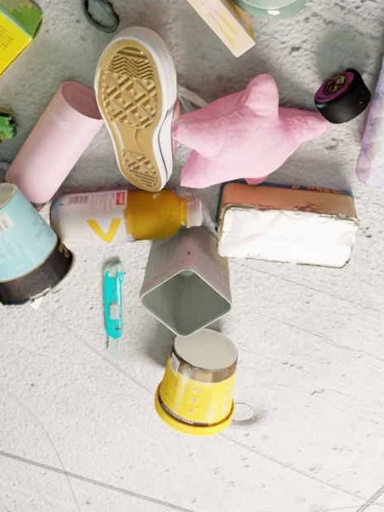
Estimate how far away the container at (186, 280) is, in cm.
98.4
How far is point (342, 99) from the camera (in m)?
0.83
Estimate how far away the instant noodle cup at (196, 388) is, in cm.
110.6
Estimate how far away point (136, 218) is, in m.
0.93
